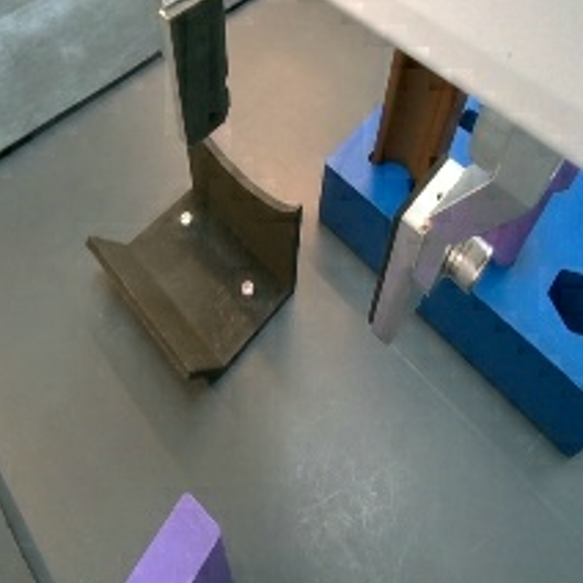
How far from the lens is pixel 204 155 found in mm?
333

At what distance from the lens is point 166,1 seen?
0.132m

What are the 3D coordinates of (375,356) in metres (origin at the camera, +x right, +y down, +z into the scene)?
(0.062, 0.036, 0.324)

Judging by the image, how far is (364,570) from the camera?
0.858ft

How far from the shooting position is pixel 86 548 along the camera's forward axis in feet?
0.837

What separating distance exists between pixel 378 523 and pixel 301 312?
4.96 inches

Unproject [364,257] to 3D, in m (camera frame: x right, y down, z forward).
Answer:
(0.060, -0.021, 0.358)

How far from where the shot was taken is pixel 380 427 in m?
0.301

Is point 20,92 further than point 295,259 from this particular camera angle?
Yes

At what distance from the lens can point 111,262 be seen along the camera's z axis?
0.998 ft

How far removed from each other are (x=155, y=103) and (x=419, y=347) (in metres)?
0.315

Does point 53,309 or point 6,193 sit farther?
point 6,193

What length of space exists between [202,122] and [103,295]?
21.3 centimetres

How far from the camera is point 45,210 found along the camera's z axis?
1.202 feet

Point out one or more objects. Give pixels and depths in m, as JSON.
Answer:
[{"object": "board", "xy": [488, 309], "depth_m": 0.290}]

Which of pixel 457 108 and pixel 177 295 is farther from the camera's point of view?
pixel 177 295

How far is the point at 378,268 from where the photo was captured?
1.159 feet

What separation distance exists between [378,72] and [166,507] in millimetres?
390
